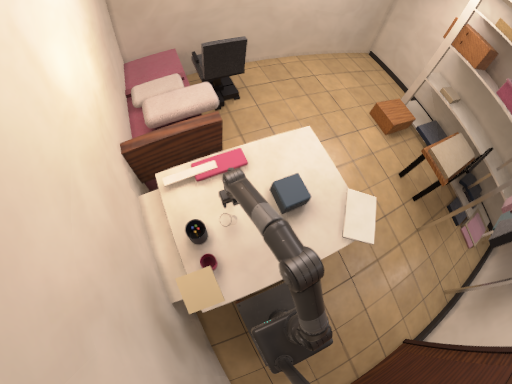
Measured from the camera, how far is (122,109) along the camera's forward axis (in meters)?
1.527

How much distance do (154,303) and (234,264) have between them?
452 mm

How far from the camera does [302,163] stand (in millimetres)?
1443

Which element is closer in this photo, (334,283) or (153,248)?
(153,248)

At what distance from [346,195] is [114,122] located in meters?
1.479

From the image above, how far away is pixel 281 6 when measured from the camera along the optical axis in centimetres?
220.5

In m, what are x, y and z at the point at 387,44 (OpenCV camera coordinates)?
(2.227, -2.498, 3.017)

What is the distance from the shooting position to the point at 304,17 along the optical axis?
2455 mm

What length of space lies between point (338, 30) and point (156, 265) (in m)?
3.733

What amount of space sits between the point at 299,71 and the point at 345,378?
357.8cm

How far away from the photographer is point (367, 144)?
2.525 meters

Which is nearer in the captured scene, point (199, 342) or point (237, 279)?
point (237, 279)

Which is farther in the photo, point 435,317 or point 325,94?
point 325,94

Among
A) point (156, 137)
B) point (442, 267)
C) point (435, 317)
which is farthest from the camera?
point (442, 267)

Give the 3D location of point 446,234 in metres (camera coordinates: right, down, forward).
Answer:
(2.310, 0.515, 2.179)

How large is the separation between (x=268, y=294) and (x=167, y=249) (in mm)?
746

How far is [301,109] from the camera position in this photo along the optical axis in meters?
2.606

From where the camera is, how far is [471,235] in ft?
6.948

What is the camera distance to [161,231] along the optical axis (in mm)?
1235

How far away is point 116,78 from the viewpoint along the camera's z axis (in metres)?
1.507

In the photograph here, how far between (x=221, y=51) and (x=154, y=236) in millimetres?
1589

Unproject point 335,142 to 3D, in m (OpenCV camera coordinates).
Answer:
(0.877, -0.546, 2.467)

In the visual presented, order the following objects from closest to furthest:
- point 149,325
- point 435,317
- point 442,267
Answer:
point 149,325 < point 435,317 < point 442,267
